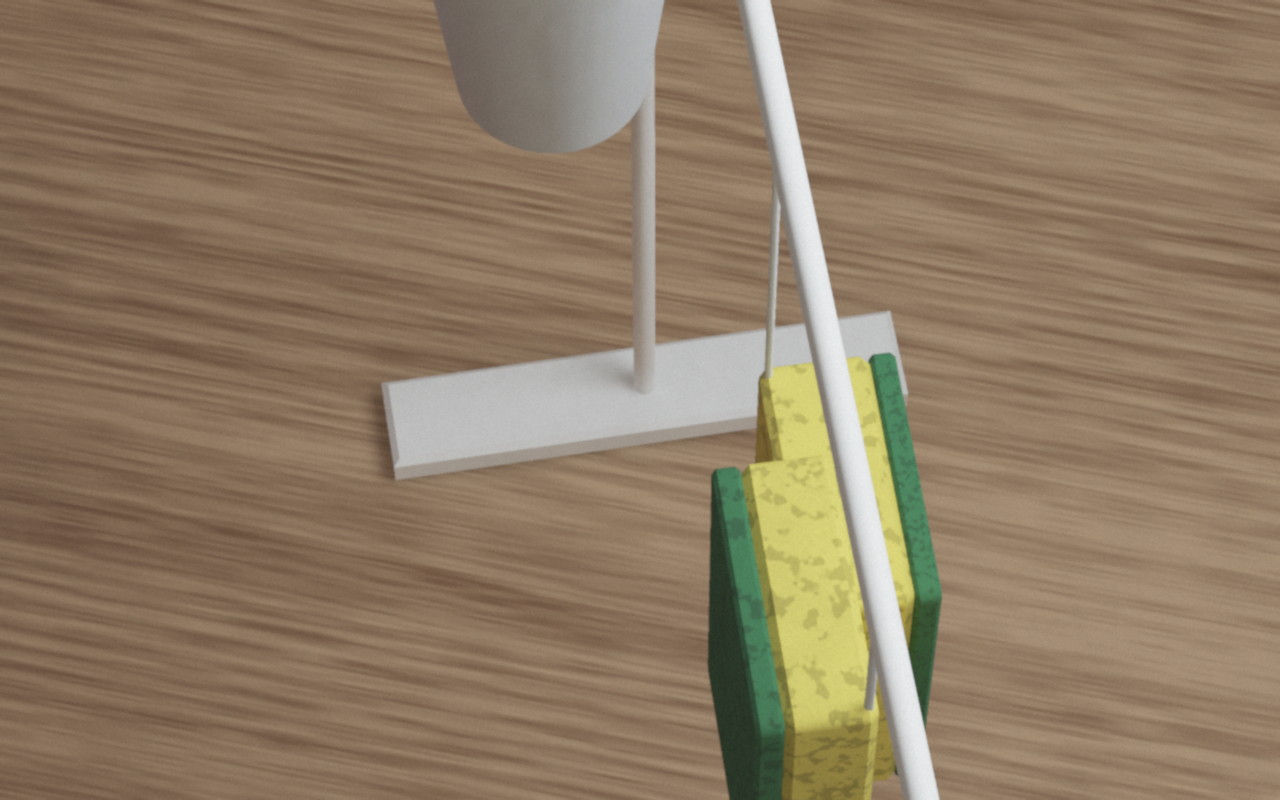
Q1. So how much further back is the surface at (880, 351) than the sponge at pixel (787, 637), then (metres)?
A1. About 0.47 metres.

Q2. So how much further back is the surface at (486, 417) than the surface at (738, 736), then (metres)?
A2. About 0.42 metres.

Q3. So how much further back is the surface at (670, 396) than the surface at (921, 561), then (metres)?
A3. About 0.39 metres.

